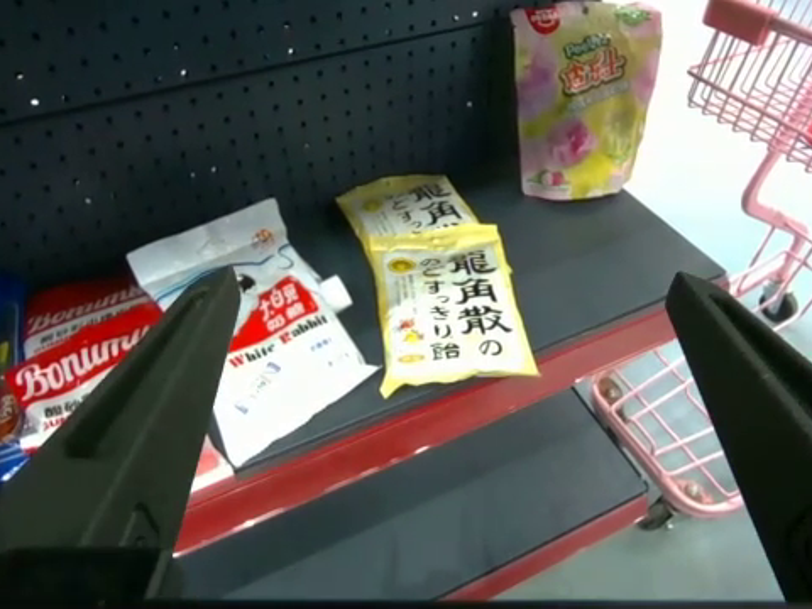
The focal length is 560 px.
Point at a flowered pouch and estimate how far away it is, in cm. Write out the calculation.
Location: (586, 93)
Edges: (517, 103), (650, 97)
Apparent size = √((650 - 517)² + (103 - 97)²) = 133 px
True size ≈ 15.2 cm
Distance = focal length × true size / apparent size = 560 × 15.2 / 133 = 64.0 cm
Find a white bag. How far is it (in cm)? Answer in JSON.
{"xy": [256, 330], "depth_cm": 46.5}
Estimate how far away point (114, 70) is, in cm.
45.8
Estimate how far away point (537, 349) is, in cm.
50.1
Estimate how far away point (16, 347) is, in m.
0.489
